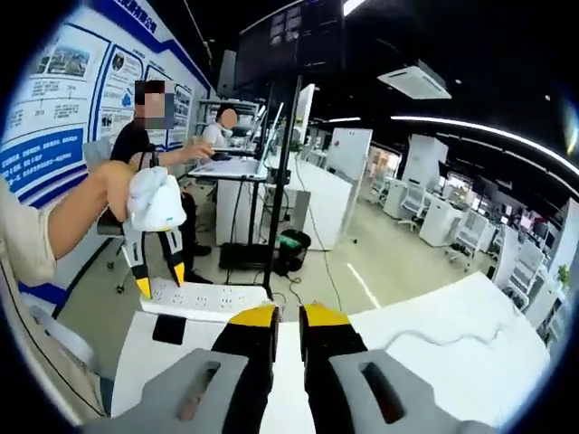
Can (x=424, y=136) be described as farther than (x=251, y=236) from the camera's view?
Yes

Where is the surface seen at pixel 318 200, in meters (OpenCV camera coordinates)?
(0.274, -0.178, 1.708)

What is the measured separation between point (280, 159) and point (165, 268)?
4.062ft

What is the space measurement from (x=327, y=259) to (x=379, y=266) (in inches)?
23.46

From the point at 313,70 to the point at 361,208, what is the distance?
3576mm

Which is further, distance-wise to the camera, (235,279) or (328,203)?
(328,203)

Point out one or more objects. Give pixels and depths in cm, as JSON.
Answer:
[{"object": "power strip", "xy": [217, 298], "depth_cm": 28.3}, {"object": "monitor stand", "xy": [286, 163], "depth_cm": 74.3}]

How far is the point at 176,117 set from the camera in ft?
8.833

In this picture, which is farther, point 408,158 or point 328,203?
point 408,158

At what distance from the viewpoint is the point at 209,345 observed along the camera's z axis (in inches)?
8.26

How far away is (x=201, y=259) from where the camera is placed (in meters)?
1.466

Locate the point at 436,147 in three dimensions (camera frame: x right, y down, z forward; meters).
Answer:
(4.158, -2.030, 3.880)

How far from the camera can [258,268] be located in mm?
1511

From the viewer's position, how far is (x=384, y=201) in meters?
3.910

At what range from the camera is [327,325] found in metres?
0.072

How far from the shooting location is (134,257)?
0.200 meters

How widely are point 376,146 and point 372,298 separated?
446.0cm

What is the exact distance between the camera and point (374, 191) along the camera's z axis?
14.115 feet
